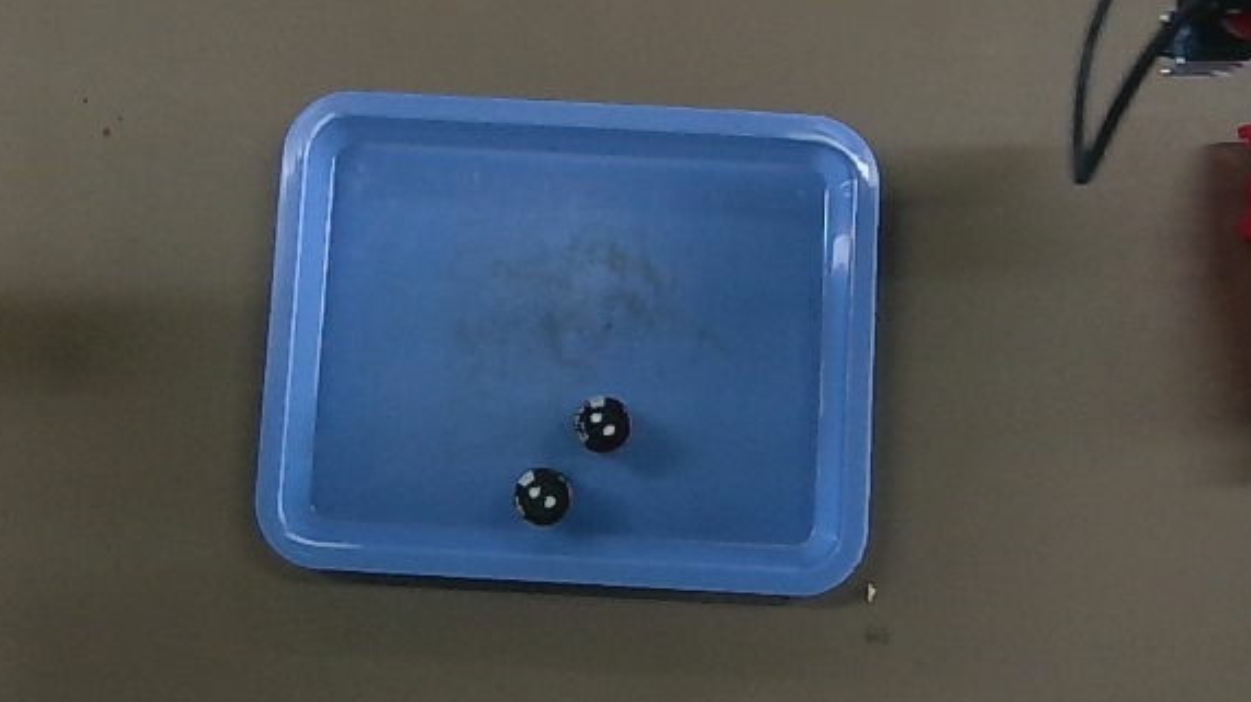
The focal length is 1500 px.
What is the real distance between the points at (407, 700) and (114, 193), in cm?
33.5
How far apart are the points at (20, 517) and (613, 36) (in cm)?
43.4
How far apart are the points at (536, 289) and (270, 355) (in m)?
0.15
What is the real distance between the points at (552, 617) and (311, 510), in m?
0.15
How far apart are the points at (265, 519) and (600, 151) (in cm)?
27.7
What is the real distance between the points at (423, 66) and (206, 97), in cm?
12.8
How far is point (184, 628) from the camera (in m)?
0.84
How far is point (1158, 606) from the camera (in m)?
0.84
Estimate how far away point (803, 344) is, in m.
0.85
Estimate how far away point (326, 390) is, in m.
0.84
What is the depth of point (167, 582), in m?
0.84
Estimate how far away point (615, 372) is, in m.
0.84
